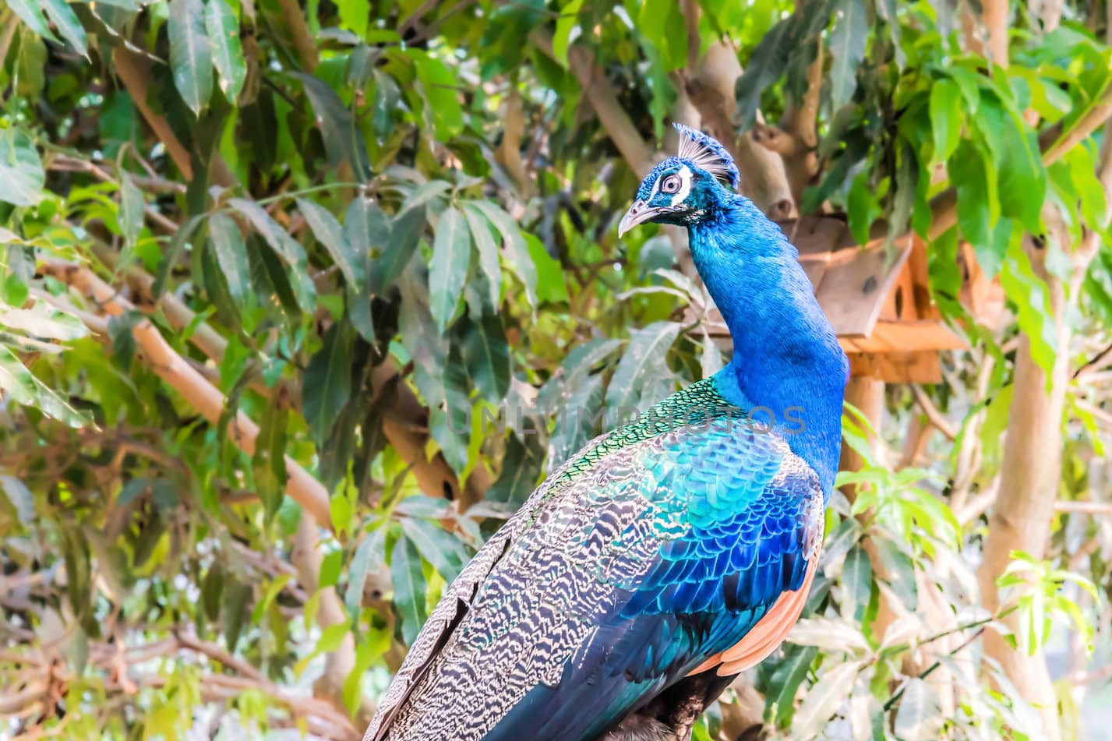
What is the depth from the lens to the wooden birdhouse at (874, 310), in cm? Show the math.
Edge pixels: (836, 216), (917, 383)
Real span across the line of sight: about 19.3 cm
Apparent span = sqrt((917 - 836)^2 + (383 - 216)^2) = 186 px
Focal length: about 3800 px
Depth = focal length * real span / apparent span = 3800 * 19.3 / 186 = 394.3 cm
